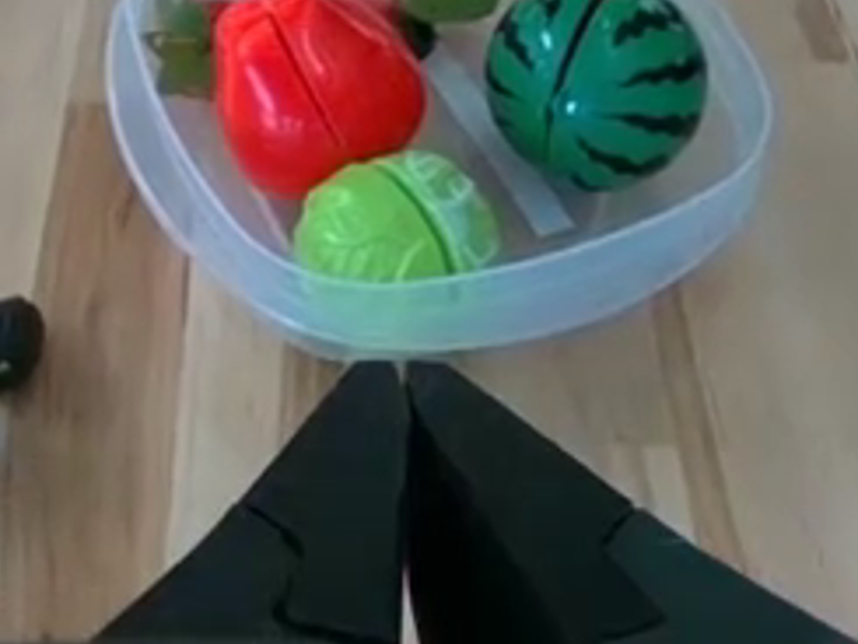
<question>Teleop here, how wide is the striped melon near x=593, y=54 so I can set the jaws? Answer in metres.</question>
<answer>Something like 0.060 m.</answer>
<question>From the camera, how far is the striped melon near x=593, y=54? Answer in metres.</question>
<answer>It's about 0.297 m away.</answer>
